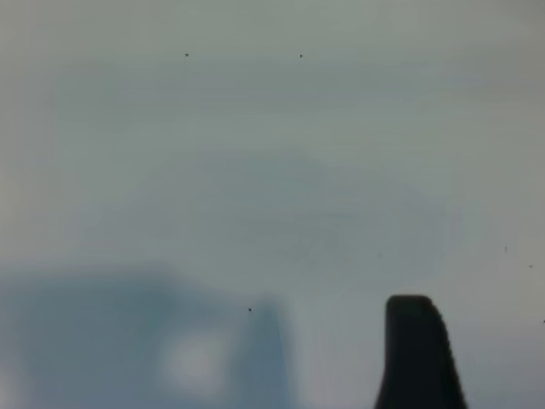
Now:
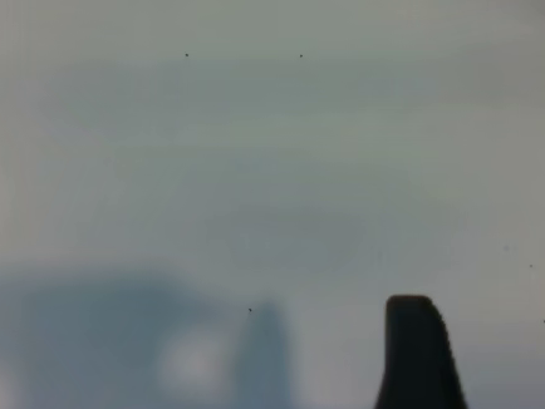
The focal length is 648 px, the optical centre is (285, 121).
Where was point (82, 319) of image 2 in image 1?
[82, 319]
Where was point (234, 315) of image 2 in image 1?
[234, 316]
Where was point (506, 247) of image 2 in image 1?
[506, 248]
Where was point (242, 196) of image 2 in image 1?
[243, 196]
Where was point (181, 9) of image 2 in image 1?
[181, 9]
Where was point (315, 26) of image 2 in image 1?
[316, 26]
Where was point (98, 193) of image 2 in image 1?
[98, 194]
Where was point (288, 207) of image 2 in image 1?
[288, 208]
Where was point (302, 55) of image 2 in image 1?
[302, 55]
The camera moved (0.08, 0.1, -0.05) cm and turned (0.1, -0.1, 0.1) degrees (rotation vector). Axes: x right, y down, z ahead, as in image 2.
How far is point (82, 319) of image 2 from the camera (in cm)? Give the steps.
Match in image 1: (82, 319)
Lens distortion: small
With the camera's turn undone = (82, 319) rotated by (-0.1, 0.1, -0.1) degrees = (83, 320)
Shift in x = 83 − 82 = 1 px, too small to triangulate
Depth ≈ 30.7 cm
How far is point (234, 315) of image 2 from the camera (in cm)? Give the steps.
Match in image 1: (234, 316)
Lens distortion: small
With the camera's turn undone = (234, 316) rotated by (-0.1, 0.1, -0.1) degrees = (235, 317)
Shift in y = 317 − 315 = 2 px, too small to triangulate
Depth ≈ 31.0 cm
